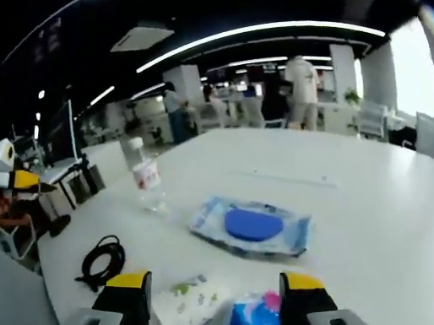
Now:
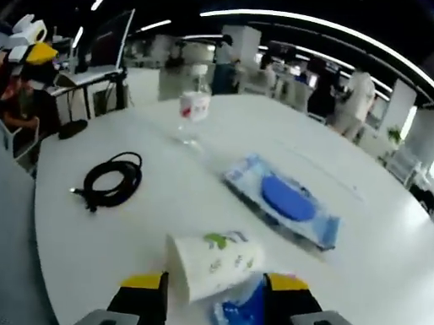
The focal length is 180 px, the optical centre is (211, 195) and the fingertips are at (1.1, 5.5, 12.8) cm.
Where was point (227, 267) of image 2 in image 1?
[193, 307]
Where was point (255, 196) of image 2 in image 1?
[220, 235]
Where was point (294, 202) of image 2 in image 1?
[259, 223]
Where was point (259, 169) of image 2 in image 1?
[219, 208]
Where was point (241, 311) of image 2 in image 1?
out of view
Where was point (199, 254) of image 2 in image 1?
[166, 304]
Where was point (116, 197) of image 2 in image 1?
[109, 275]
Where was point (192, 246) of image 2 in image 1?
[161, 299]
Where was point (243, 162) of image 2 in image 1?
[203, 208]
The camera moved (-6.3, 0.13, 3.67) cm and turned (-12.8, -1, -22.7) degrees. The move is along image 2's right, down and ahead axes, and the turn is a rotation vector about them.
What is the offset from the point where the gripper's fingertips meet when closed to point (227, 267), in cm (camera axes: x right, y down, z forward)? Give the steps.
In image 1: (193, 307)
Lens distortion: too large to triangulate
Estimated depth ≈ 13.8 cm
Right of the camera ≈ 1.3 cm
Down from the camera ≈ 6.0 cm
Offset = (right, down, depth) - fingertips = (1.3, 6.0, 13.8) - (1.1, 5.5, 12.8) = (0.2, 0.5, 1.0) cm
Between the fingers? maybe
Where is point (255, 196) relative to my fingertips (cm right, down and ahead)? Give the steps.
In image 1: (220, 235)
Lens distortion: small
With the camera's turn undone = (220, 235) rotated by (12.8, 1, 22.7) degrees = (215, 196)
Shift in x = 215 - 255 = -40 px
Pixels from centre = 215 - 211 = 4 px
Depth = (focal length × move right - pixels from centre × move ahead) / shift = (180 × (-6.3) - 4 × 3.67) / (-40) = (-1134 - 14.68) / (-40) = -1148.68 / (-40) = 28.7 cm
Right of the camera = (x - centre x) × depth / focal length = (255 - 211) × 28.7 / 180 = 7.0 cm
Down from the camera = (y - centre y) × depth / focal length = (196 - 195) × 28.7 / 180 = 0.2 cm
Offset = (right, down, depth) - fingertips = (7.0, 0.2, 28.7) - (1.1, 5.5, 12.8) = (5.9, -5.3, 15.9) cm
Between the fingers? no
